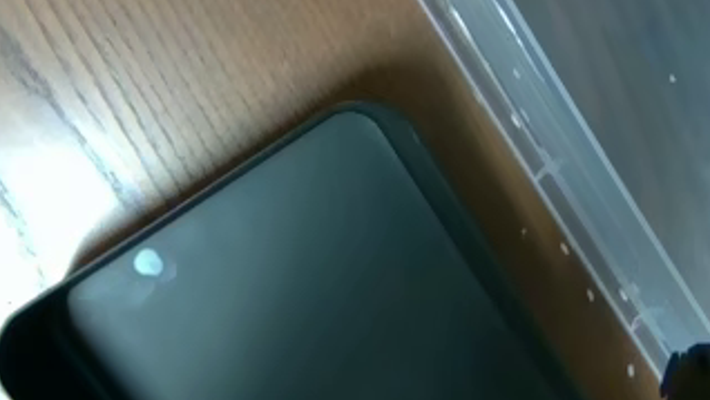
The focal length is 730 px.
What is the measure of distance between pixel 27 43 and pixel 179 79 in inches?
2.54

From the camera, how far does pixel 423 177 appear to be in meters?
0.320

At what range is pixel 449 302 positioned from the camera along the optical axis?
1.099 ft

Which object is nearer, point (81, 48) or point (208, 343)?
point (81, 48)

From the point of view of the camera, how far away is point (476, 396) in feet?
1.139

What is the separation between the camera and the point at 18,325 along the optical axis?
0.320 m

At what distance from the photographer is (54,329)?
0.322m

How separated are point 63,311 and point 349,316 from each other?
0.416 feet

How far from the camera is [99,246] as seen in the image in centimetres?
31.6

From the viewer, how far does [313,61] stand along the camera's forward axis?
30.4 cm

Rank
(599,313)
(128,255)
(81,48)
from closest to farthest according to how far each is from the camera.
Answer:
(81,48)
(128,255)
(599,313)

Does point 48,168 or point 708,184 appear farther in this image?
point 708,184

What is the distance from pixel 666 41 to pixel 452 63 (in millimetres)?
94

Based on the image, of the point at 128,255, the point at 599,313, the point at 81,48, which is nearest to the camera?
the point at 81,48

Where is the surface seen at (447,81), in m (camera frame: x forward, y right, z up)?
(0.310, 0.039, 0.051)

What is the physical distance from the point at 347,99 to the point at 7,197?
0.152 meters

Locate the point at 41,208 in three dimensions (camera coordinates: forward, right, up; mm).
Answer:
(309, -136, -4)

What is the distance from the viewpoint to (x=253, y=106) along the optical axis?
30.6 cm

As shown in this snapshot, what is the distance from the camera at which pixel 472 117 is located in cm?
31.5

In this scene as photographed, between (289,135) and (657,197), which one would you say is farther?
(657,197)

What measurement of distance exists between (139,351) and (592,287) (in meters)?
0.207

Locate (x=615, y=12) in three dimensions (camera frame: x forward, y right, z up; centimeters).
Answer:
(30.8, 11.1, 8.1)

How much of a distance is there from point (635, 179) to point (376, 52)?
12.9 cm
